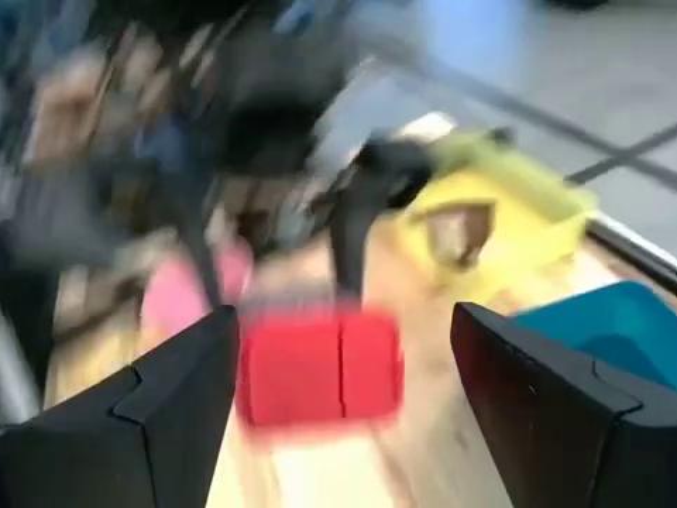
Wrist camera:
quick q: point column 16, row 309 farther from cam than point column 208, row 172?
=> Yep
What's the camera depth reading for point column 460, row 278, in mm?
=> About 526 millimetres.
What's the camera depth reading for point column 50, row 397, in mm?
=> I'd estimate 591 millimetres.
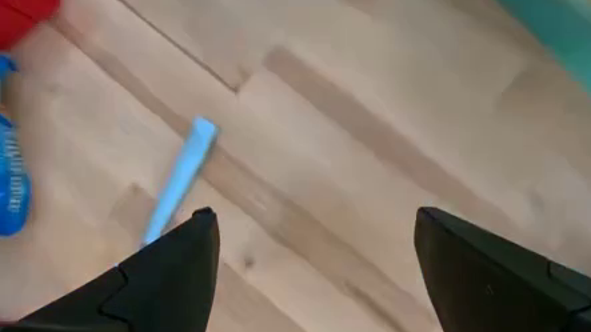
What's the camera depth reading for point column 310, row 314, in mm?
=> About 270 millimetres.
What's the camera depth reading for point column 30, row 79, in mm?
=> I'd estimate 299 millimetres.
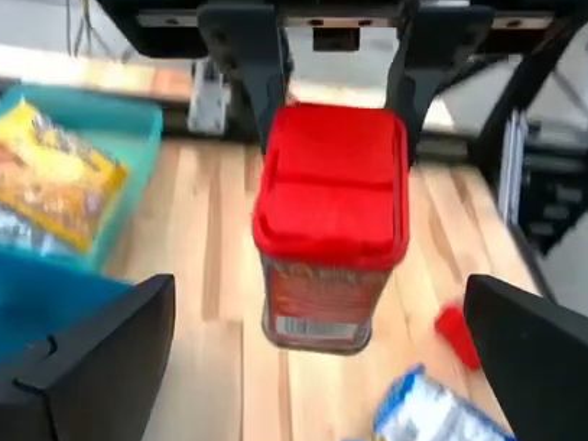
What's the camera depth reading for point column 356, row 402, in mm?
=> About 438 millimetres.
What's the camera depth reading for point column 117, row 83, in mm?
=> I'd estimate 694 millimetres.
